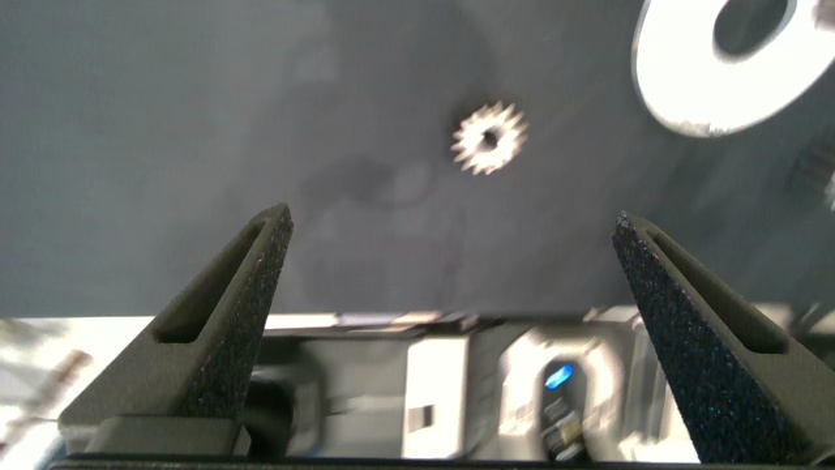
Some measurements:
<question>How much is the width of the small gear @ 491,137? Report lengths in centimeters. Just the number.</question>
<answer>4.2</answer>
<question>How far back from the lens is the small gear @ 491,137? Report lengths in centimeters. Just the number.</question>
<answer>26.4</answer>
